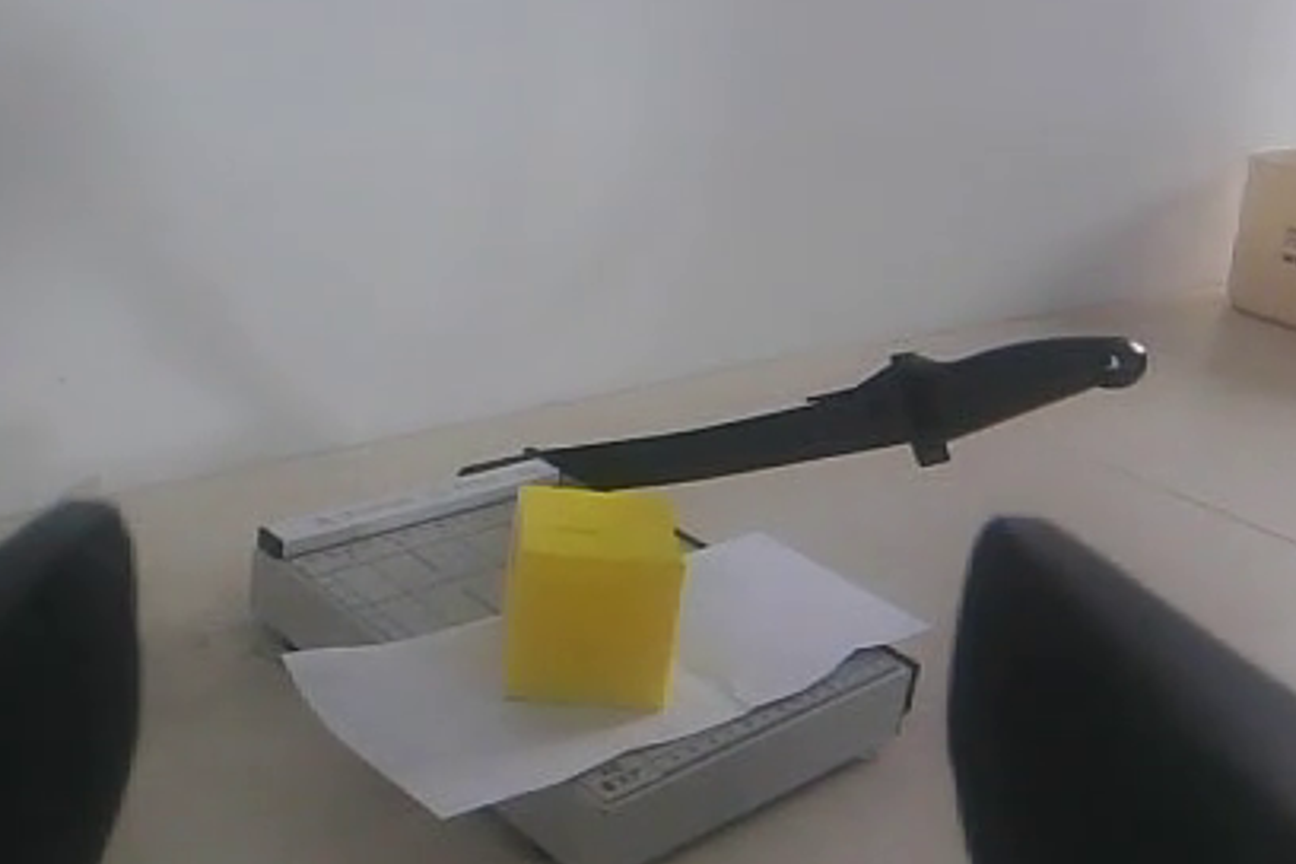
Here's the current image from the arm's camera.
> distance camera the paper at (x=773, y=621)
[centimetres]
Roughly 65.8 centimetres.
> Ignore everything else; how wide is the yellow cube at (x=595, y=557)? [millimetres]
Roughly 65 millimetres.
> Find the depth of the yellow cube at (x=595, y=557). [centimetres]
Roughly 56.4 centimetres.
